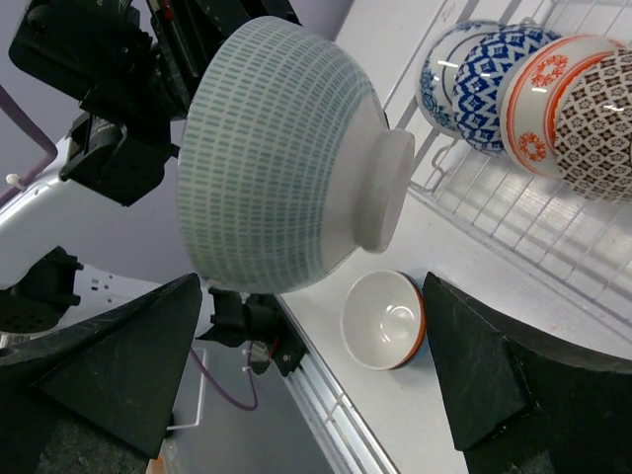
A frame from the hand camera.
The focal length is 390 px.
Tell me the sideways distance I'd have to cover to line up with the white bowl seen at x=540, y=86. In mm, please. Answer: 165 mm to the right
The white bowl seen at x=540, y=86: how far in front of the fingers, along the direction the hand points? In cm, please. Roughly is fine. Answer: about 19 cm
